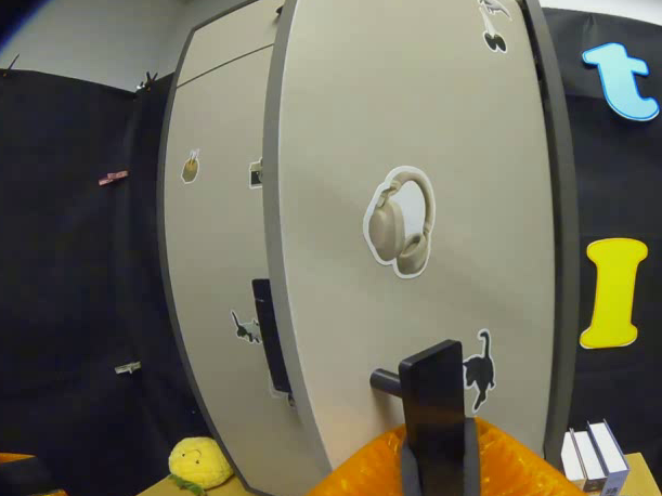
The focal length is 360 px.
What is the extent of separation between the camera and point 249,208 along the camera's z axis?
0.899 feet

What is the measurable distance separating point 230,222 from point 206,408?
0.229m

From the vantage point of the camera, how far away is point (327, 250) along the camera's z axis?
0.378 ft

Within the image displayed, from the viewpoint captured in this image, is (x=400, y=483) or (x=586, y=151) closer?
(x=400, y=483)

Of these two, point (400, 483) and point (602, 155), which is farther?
point (602, 155)

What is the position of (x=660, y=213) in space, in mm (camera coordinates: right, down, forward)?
(482, -71, 343)

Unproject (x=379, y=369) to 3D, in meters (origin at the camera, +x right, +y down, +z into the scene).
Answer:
(0.016, 0.051, 0.121)

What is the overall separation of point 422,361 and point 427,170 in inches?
3.36

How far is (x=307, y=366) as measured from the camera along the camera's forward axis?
0.110m

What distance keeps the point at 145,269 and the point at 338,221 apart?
75.4cm

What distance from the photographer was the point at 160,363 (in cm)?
71.0

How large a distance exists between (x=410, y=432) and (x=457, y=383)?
0.092ft

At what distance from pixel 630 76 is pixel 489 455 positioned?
2.044 feet

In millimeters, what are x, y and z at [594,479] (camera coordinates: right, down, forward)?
(210, 238, 172)

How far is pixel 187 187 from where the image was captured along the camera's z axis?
0.963 ft

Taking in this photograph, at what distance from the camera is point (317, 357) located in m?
0.112

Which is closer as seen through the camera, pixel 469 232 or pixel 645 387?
pixel 469 232

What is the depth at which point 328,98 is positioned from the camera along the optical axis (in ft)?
0.374

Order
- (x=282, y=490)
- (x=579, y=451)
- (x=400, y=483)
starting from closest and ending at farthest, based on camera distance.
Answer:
(x=400, y=483), (x=579, y=451), (x=282, y=490)

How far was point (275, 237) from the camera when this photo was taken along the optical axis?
11.0cm

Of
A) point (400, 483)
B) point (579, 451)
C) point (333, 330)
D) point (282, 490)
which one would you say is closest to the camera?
point (400, 483)

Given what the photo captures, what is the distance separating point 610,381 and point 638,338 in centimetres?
10.0

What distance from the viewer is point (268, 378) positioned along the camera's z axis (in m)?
0.275
